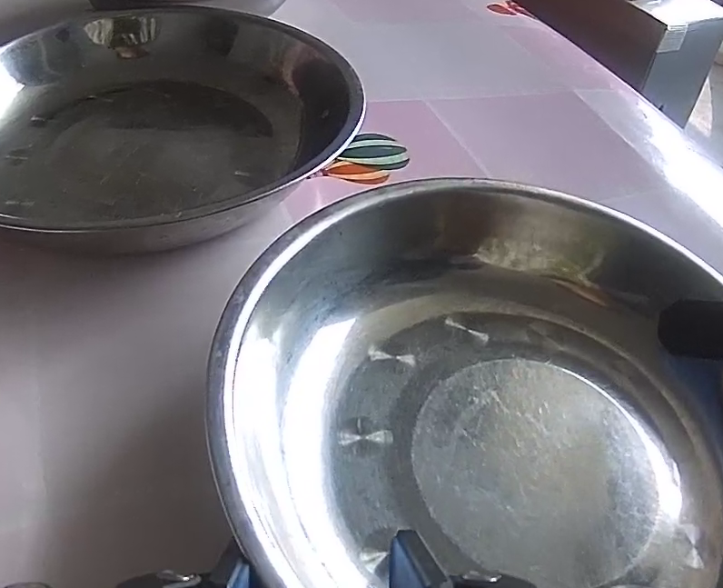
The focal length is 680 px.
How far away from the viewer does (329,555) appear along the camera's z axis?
151 millimetres

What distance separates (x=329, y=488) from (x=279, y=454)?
1.6 cm

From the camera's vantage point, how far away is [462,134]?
13.43 inches

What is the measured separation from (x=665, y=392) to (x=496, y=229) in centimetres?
7.7

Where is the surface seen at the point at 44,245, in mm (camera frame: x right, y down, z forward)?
(-117, -21, 233)

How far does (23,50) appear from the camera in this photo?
0.301 metres

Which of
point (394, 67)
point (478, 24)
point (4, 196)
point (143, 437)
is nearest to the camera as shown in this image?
point (143, 437)

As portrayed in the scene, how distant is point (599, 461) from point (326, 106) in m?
0.185

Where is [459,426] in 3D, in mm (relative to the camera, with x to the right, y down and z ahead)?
(28, 37, 190)

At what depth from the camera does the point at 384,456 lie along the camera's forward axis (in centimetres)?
17.8

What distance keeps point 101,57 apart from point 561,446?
0.288m

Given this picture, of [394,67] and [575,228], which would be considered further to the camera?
[394,67]

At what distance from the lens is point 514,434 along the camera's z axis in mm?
192

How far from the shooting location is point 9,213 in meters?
0.250

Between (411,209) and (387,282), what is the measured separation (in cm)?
2.4

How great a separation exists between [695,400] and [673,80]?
1018 millimetres

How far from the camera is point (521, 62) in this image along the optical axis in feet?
1.376

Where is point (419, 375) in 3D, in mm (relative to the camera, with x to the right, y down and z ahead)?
(17, 24, 197)

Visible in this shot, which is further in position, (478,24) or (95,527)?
(478,24)

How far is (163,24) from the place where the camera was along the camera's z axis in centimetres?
32.9

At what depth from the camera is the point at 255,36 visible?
32.7 centimetres

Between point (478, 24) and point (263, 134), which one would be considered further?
point (478, 24)

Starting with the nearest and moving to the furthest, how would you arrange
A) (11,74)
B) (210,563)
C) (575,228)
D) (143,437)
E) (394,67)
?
(210,563) → (143,437) → (575,228) → (11,74) → (394,67)
